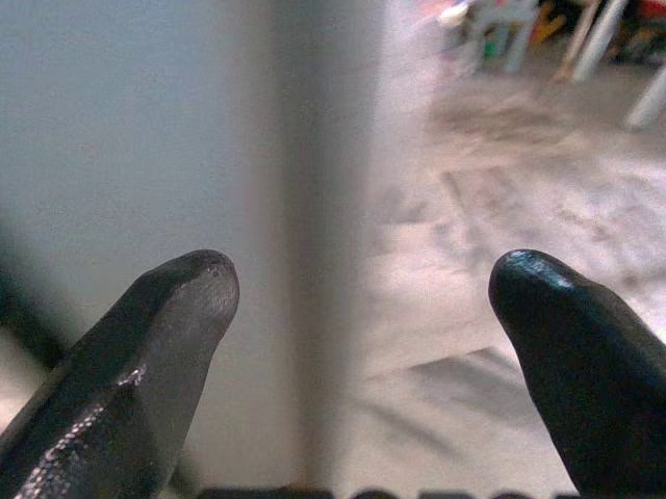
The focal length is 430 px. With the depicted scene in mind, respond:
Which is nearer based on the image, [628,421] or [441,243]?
[628,421]

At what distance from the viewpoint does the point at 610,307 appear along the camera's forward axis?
0.236ft

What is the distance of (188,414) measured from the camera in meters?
0.08

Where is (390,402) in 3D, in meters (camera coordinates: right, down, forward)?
(0.106, 0.299, 0.822)

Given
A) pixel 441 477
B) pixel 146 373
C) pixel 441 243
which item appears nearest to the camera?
pixel 146 373

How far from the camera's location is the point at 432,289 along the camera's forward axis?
3.254 feet

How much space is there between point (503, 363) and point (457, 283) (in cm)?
21.0

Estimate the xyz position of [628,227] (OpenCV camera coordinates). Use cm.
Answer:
(83.4, -6.3, 120.4)

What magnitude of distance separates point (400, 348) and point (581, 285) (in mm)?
843

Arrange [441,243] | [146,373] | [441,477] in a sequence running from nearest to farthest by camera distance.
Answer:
[146,373] → [441,477] → [441,243]

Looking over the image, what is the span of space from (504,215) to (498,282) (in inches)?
46.75

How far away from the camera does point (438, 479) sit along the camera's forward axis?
0.74 metres

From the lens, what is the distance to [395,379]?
33.44 inches

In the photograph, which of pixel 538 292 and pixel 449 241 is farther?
pixel 449 241

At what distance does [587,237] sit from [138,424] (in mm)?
1312

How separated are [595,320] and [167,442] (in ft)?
0.24

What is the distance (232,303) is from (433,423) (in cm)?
79.5

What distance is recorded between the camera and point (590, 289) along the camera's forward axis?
7.6cm

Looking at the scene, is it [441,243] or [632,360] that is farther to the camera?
[441,243]

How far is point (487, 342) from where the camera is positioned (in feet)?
3.00

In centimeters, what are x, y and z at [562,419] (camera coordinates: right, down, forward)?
(4.2, 3.2, 7.9)

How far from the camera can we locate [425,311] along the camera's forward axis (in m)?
0.95

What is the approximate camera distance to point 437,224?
45.22 inches
